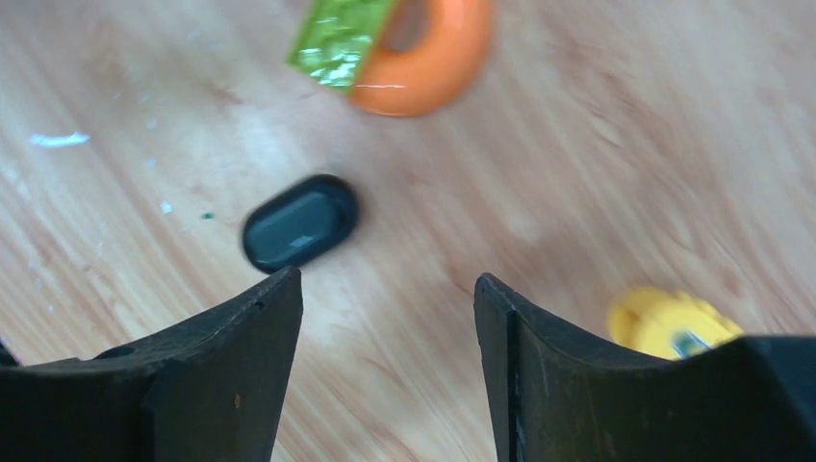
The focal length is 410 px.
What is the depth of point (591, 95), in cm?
21.3
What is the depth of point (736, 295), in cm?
22.0
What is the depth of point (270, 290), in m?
0.121
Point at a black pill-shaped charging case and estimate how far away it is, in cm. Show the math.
Location: (304, 221)
Edges: (246, 256), (353, 192)
Size in the image = sqrt((353 - 246)^2 + (256 - 192)^2) = 125 px
True size ≈ 6.4 cm
Distance from the camera = focal length * true size / size in the image = 410 * 6.4 / 125 = 21.0 cm
